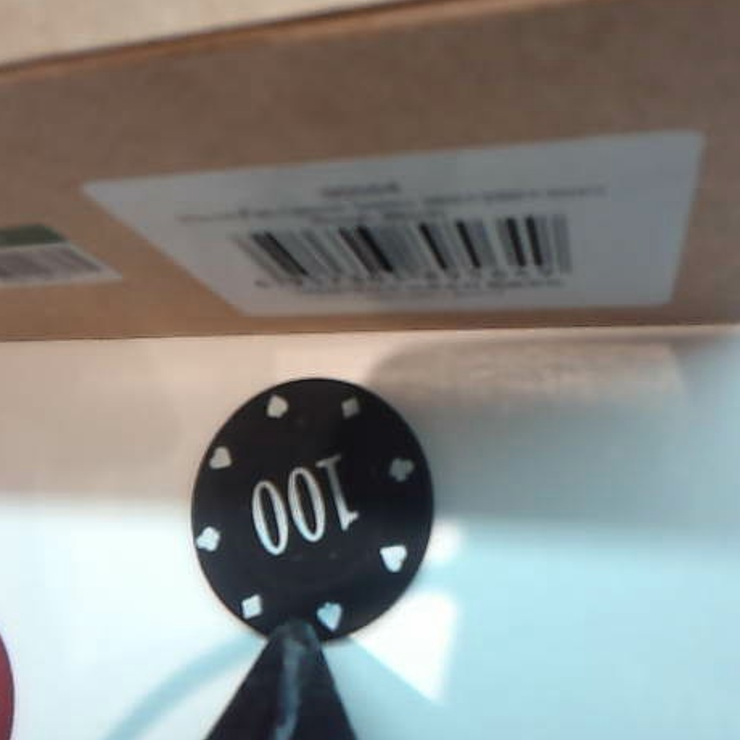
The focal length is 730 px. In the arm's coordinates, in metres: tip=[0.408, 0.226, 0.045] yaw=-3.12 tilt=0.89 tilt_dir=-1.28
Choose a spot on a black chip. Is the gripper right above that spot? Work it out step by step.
Black chip: pixel (312, 496)
Where the gripper would land: (328, 632)
Offset right in the image ~ -0.004 m
Offset up in the image ~ 0.019 m
Image right, in the arm's axes = (cos(yaw), sin(yaw)) = (cos(-3.12), sin(-3.12)) = (-1.000, -0.022)
Image up, in the arm's axes = (-sin(yaw), cos(yaw)) = (0.022, -1.000)
Move = offset right * image right + offset up * image up = -0.004 * (-1.000, -0.022) + 0.019 * (0.022, -1.000) = (0.004, -0.019) m
New position = tip + move = (0.408, 0.226) + (0.004, -0.019) = (0.412, 0.207) m
Distance to move = sqrt(0.004**2 + (-0.019)**2) = 0.019 m
Lined up (within 0.02 m)? 0.019 < 0.02, so yes
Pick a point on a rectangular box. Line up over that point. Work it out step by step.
Rectangular box: pixel (631, 145)
Where the gripper would land: (328, 632)
Offset right in the image ~ 0.044 m
Offset up in the image ~ 0.044 m
Image right, in the arm's axes = (cos(yaw), sin(yaw)) = (cos(-3.12), sin(-3.12)) = (-1.000, -0.022)
Image up, in the arm's axes = (-sin(yaw), cos(yaw)) = (0.022, -1.000)
Move = offset right * image right + offset up * image up = 0.044 * (-1.000, -0.022) + 0.044 * (0.022, -1.000) = (-0.043, -0.045) m
New position = tip + move = (0.408, 0.226) + (-0.043, -0.045) = (0.365, 0.181) m
Distance to move = sqrt((-0.043)**2 + (-0.045)**2) = 0.062 m
Lined up before the move (within 0.02 m)? 0.062 >= 0.02, so no
